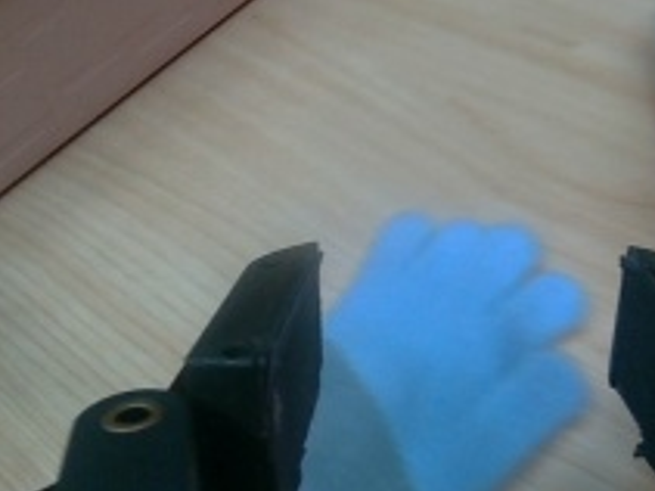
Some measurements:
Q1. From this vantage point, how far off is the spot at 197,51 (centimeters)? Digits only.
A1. 32.4

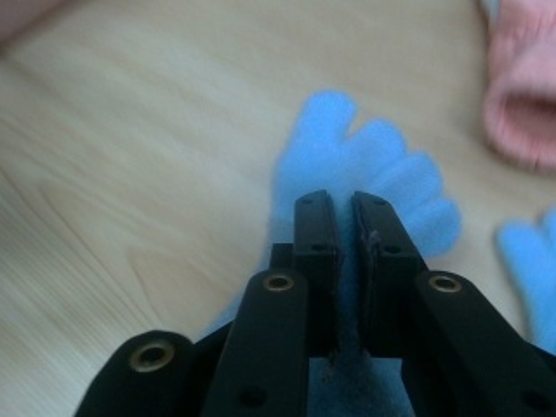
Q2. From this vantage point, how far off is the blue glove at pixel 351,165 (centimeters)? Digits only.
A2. 10.7

